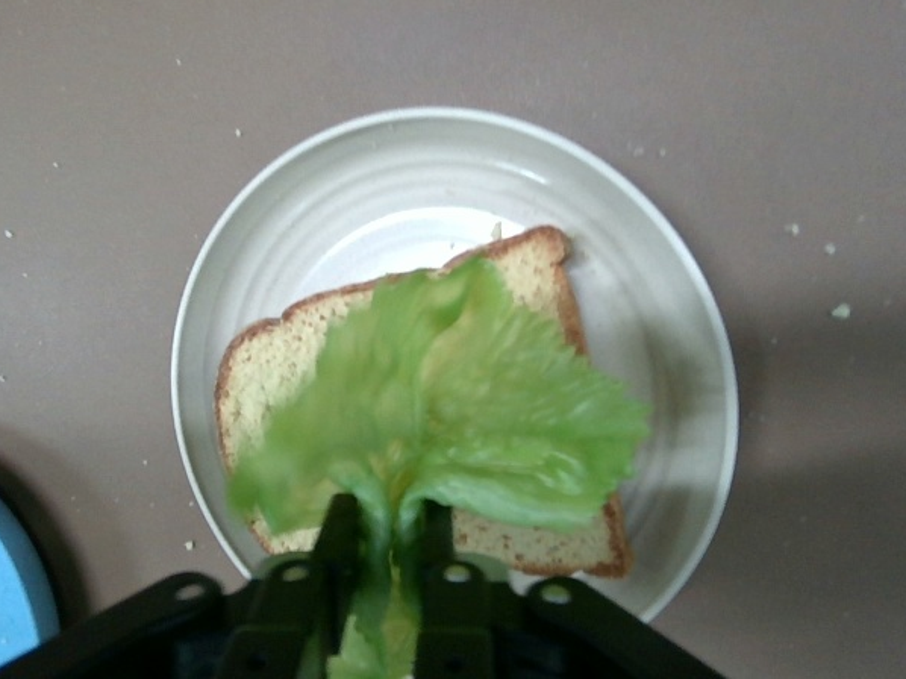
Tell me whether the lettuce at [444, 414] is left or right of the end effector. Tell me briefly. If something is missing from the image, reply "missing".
Right for the lettuce at [444, 414].

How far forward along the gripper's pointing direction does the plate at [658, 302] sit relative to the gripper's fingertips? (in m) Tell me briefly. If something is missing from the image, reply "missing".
Around 0.026 m forward.

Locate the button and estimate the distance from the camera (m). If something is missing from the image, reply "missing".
missing

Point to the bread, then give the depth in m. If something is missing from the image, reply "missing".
[543, 278], 0.190 m

